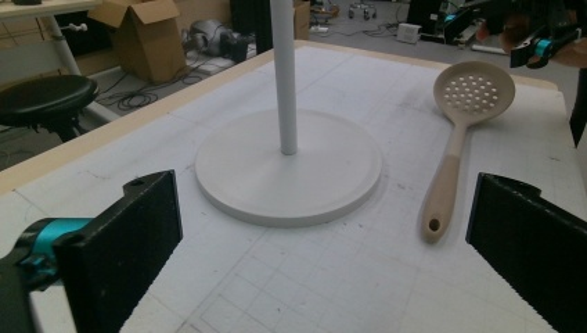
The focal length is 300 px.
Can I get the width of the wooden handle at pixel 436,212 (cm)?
Measured across, the wooden handle at pixel 436,212 comes to 2.4 cm.
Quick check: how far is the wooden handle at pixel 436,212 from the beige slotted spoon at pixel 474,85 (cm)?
The 3D distance between the wooden handle at pixel 436,212 and the beige slotted spoon at pixel 474,85 comes to 26.6 cm.
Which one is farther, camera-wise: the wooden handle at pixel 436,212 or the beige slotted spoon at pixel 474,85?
Between the wooden handle at pixel 436,212 and the beige slotted spoon at pixel 474,85, the object deeper in the scene is the beige slotted spoon.
